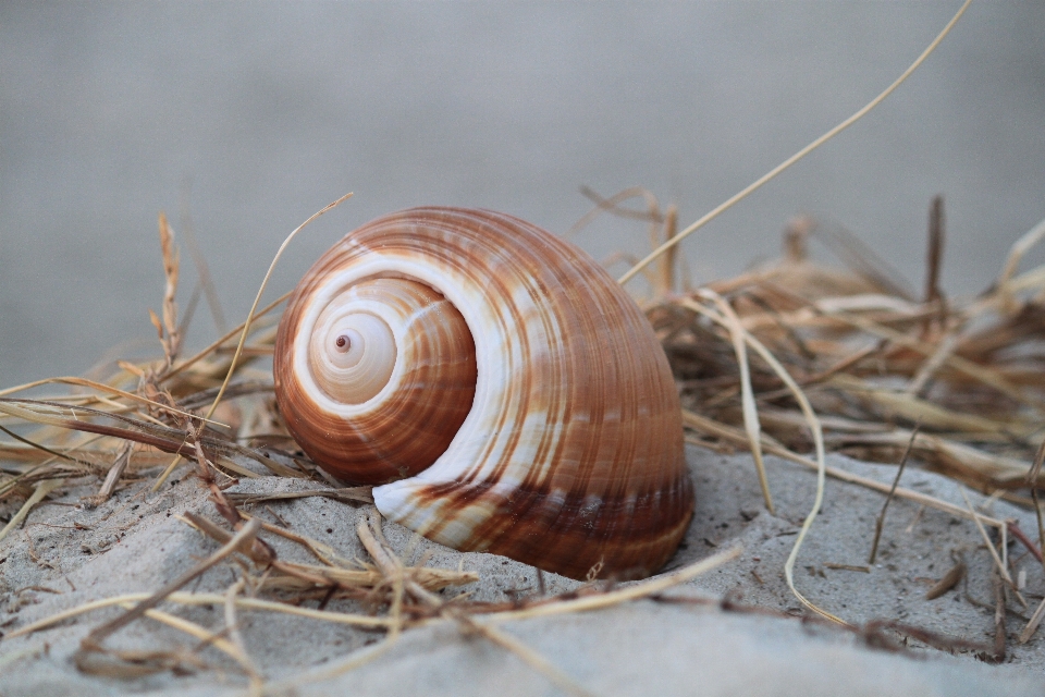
**Question:** Teleop here, how wide is the snail shell at (489, 391) so I can set the jaws?
A: 78 millimetres B: 132 millimetres
**Answer:** A

